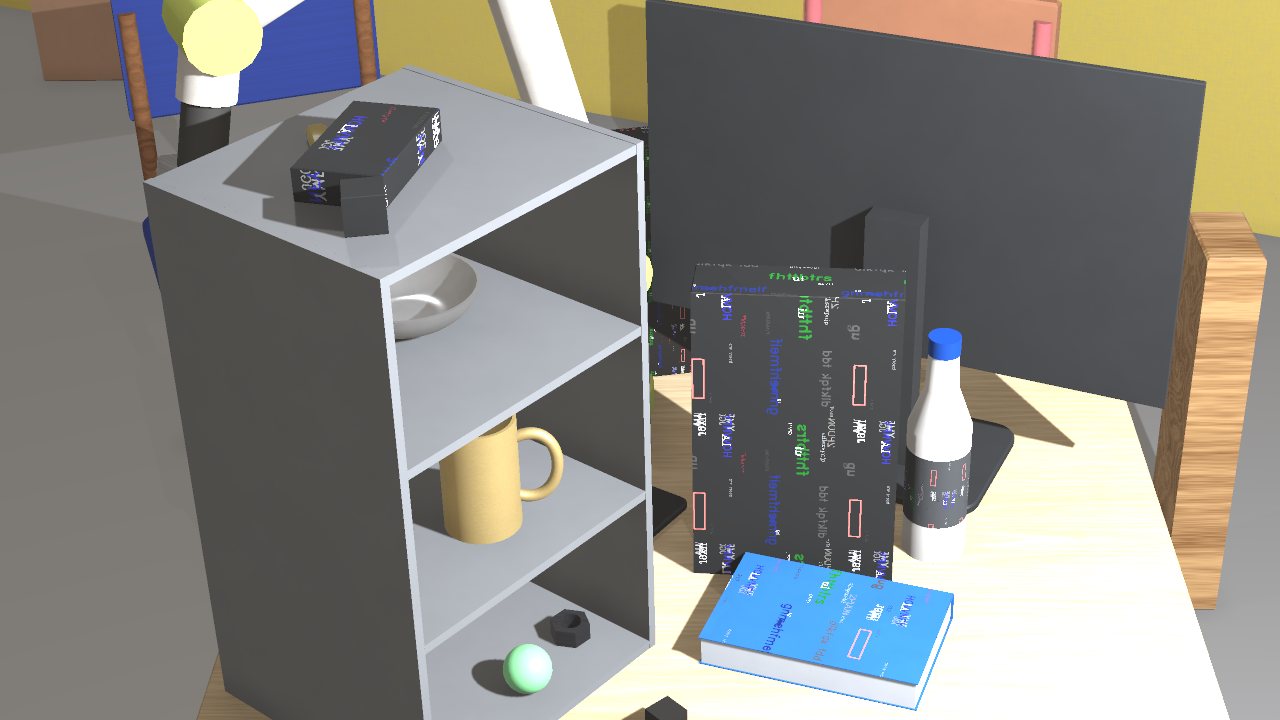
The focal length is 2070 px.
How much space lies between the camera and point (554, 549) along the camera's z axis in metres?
1.698

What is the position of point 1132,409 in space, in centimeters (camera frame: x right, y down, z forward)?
(89.3, 9.0, 374.6)

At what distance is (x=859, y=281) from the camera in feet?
5.922

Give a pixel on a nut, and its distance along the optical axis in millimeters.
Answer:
(570,628), 1841 millimeters

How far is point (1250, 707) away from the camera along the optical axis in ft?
9.961

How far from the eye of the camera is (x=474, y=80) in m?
5.051

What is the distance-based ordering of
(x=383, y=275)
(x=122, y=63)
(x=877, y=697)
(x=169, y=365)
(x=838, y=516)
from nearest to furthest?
(x=383, y=275) < (x=877, y=697) < (x=838, y=516) < (x=122, y=63) < (x=169, y=365)

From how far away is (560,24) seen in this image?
4861mm

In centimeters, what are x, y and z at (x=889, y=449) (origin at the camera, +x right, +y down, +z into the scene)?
(22.4, 8.0, 185.4)

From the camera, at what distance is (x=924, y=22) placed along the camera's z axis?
327.3cm

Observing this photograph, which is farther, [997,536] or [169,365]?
[169,365]

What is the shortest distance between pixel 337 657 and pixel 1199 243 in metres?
1.721

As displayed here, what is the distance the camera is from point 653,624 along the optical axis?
1.846 m

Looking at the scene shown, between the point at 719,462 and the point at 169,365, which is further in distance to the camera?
the point at 169,365

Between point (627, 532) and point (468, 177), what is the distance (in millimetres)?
399

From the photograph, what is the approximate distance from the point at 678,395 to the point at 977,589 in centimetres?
44.6

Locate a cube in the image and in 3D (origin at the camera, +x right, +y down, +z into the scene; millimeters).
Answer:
[363,206], at (-196, -109, 1466)

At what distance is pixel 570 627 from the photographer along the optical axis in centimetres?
186.7

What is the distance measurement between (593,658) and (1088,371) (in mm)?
550
